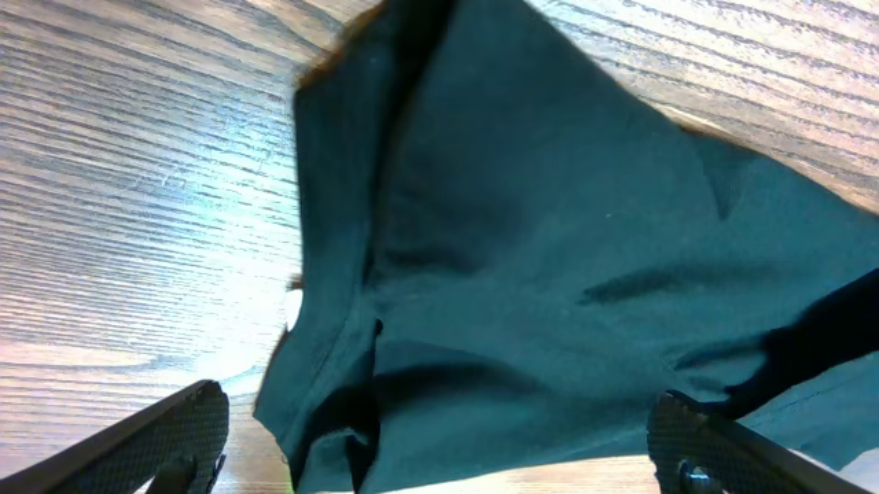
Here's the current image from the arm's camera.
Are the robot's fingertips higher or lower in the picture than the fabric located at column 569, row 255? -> lower
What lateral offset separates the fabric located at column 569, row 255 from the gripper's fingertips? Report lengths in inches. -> right by 1.9
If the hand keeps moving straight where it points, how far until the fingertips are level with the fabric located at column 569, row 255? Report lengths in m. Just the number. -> 0.076
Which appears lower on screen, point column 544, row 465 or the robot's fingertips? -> point column 544, row 465
